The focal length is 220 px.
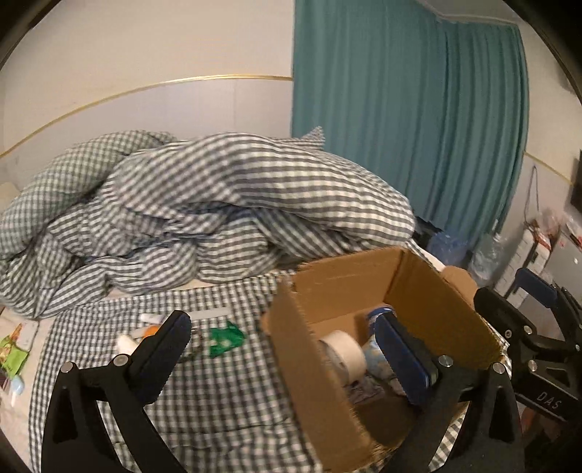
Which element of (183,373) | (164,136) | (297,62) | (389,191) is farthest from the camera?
(297,62)

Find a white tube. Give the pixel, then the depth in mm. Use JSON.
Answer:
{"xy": [151, 318], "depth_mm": 392}

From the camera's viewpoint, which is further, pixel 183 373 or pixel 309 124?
pixel 309 124

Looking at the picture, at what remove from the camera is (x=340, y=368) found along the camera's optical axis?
248 millimetres

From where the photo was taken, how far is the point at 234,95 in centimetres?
100.4

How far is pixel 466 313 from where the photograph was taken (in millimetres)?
250

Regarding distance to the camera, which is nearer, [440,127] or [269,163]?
[269,163]

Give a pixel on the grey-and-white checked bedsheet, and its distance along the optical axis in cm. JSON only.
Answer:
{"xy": [226, 393], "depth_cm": 30.0}

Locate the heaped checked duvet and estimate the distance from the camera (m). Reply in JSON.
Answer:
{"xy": [204, 207], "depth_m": 0.435}

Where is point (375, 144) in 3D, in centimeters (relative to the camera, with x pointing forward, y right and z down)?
(155.2, 74.6, -84.0)

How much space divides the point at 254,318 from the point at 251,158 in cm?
30.1

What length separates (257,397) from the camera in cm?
29.7

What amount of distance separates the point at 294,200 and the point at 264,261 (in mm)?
192

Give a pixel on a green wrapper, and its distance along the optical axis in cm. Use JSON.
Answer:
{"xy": [226, 337], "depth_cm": 36.7}

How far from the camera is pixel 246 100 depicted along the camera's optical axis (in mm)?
1043

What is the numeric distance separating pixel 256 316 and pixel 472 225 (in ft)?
7.21

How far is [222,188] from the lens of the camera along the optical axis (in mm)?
400

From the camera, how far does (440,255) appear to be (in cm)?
146.1

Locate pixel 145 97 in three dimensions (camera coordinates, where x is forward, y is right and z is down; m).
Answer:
(0.827, -0.735, -0.812)

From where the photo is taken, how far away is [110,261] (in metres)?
0.42

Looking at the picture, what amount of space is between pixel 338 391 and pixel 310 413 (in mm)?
71
